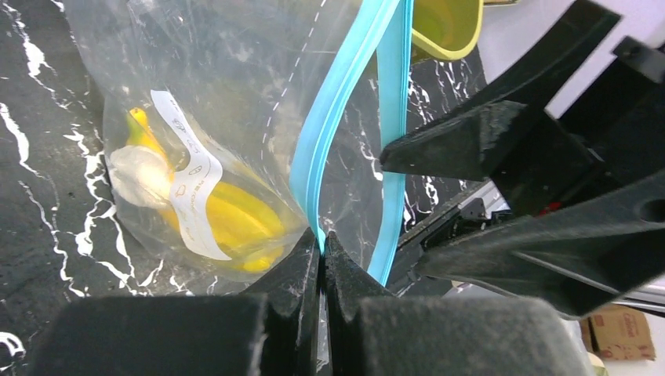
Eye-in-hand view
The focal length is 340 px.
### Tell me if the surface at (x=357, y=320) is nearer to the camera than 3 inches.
Yep.

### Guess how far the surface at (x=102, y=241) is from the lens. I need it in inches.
12 inches from the camera.

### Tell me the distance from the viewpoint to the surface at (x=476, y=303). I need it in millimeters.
The depth is 34 millimeters.

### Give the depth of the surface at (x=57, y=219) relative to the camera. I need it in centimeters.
It's roughly 28 centimeters from the lens.

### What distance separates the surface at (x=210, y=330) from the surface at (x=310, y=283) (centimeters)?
My estimate is 5 centimeters.

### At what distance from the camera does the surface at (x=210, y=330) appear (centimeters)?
It's 3 centimeters away.

